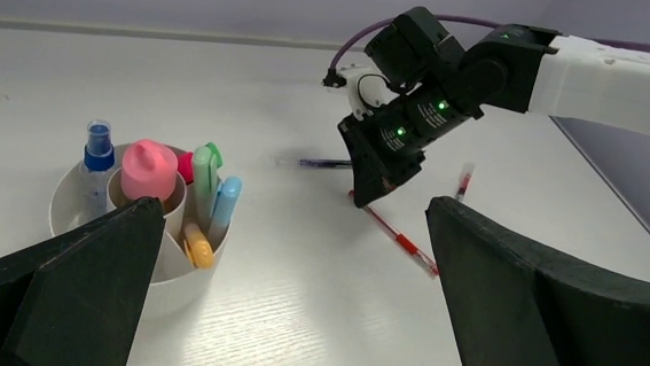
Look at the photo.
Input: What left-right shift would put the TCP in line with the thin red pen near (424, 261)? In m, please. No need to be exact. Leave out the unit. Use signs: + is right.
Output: 0.14
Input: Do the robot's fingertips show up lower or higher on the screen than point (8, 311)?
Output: Higher.
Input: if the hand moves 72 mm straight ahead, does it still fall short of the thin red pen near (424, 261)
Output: Yes.
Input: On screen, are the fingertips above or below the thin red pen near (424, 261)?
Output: Above.
